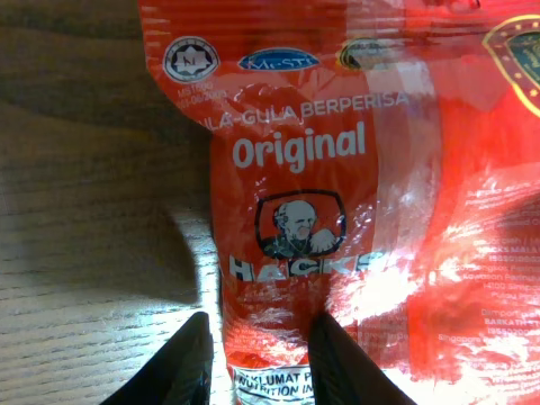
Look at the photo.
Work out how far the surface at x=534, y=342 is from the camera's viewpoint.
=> 0.105 m
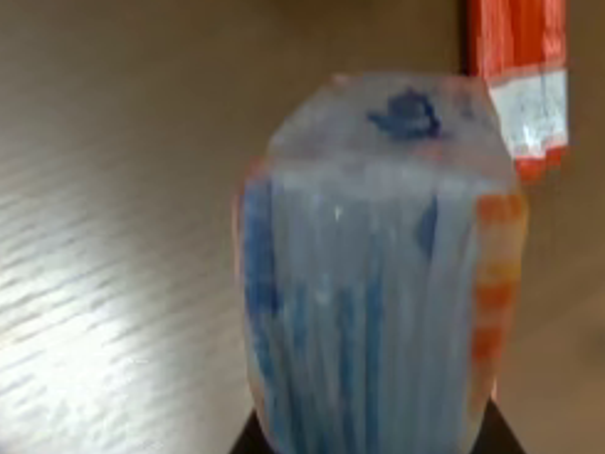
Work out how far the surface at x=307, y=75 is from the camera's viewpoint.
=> 0.201 m
